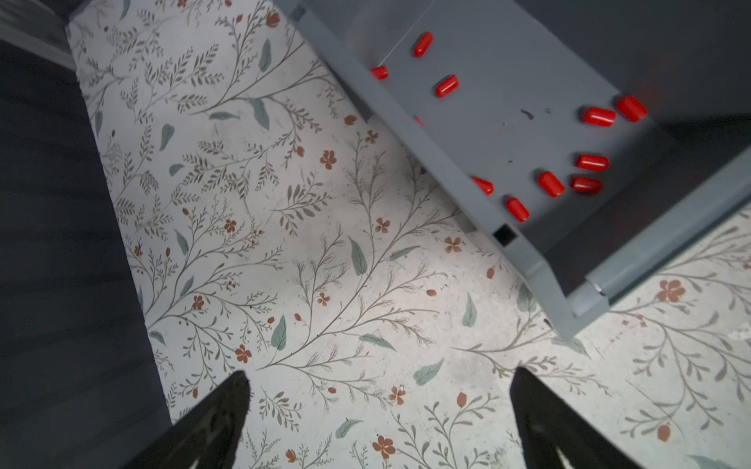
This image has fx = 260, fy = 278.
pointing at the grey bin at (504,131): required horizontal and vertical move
right 10.1cm, up 6.2cm

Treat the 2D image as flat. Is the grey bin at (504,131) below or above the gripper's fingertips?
above

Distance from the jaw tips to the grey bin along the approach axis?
15.7cm

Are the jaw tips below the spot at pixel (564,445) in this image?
no

